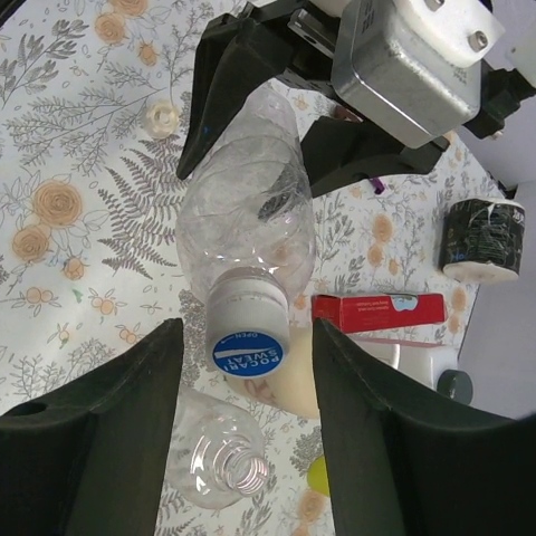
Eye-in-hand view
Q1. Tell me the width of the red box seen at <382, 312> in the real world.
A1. 3.9 cm

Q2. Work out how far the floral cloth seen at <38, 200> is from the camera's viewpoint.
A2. 36.6 cm

